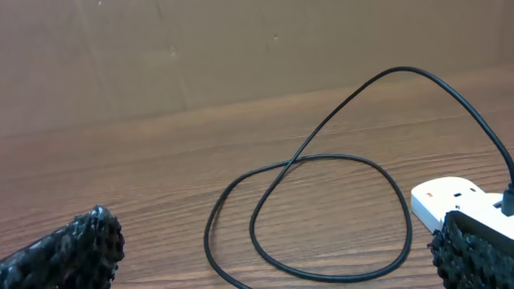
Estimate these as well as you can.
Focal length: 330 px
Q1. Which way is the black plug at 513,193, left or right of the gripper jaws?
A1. Right.

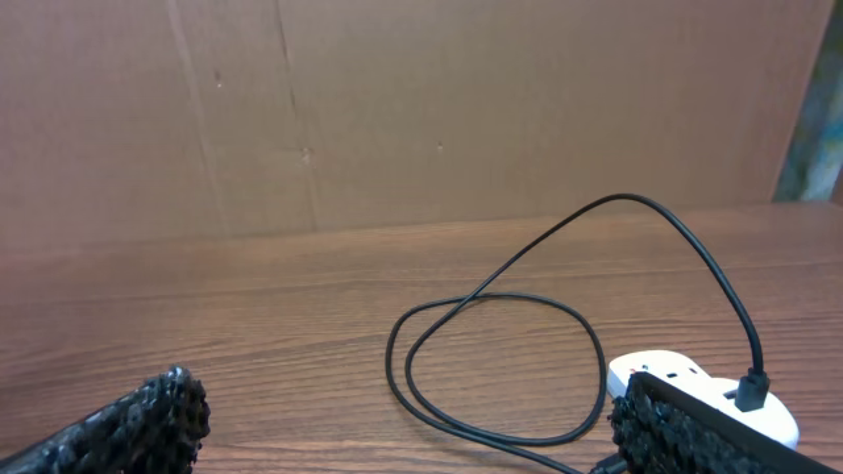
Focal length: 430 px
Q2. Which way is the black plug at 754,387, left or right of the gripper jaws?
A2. Right.

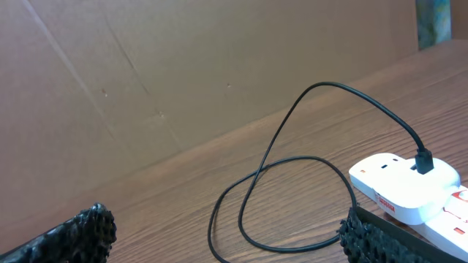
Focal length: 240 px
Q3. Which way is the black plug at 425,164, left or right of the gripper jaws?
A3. Right.

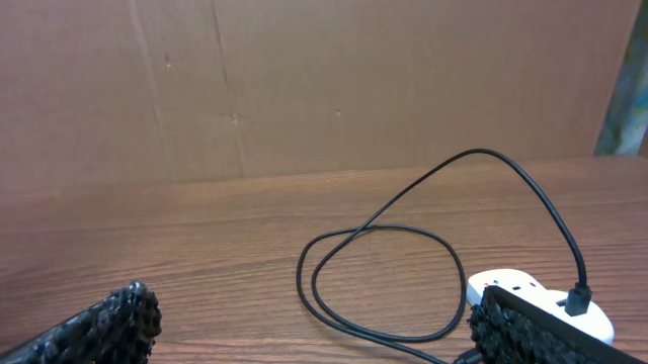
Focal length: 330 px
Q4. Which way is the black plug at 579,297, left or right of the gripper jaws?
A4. Right.

